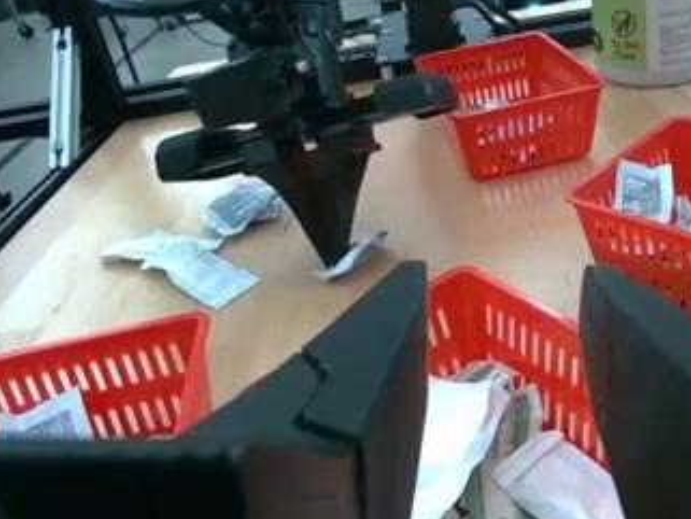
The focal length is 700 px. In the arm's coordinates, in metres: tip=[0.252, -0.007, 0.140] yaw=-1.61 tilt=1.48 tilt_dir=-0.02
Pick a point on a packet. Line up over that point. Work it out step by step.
Packet: pixel (360, 255)
Going straight down, the gripper lands: below the image
Error right in the image ≈ -0.084 m
Error up in the image ≈ 0.279 m
Image right, in the arm's axes = (cos(yaw), sin(yaw)) = (cos(-1.61), sin(-1.61)) = (-0.039, -0.999)
Image up, in the arm's axes = (-sin(yaw), cos(yaw)) = (0.999, -0.039)
Move = error right × image right + error up × image up = -0.084 × (-0.039, -0.999) + 0.279 × (0.999, -0.039) = (0.282, 0.073) m
Goal = tip + move = (0.252, -0.007) + (0.282, 0.073) = (0.534, 0.066) m
Distance to move = √(0.282² + 0.073²) = 0.291 m
Lined up already (within 0.02 m)? 0.291 ≥ 0.02, so no
